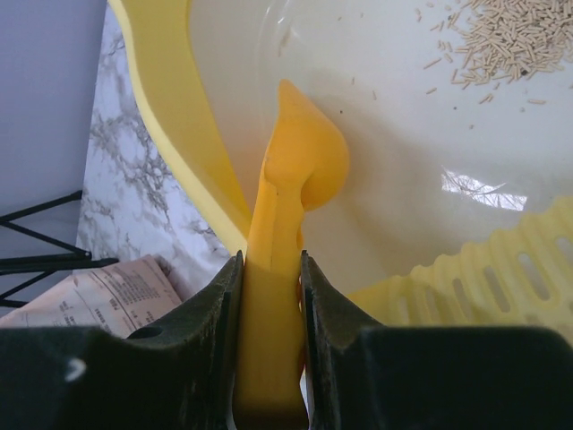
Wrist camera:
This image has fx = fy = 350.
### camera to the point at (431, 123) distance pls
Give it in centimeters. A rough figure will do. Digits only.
22

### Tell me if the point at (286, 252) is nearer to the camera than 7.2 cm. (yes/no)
No.

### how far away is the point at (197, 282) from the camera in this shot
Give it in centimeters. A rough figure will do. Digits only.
41

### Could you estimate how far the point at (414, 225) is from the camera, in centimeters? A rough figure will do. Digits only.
22

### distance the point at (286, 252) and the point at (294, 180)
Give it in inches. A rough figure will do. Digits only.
2

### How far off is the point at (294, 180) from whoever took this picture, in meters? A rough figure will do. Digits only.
0.16

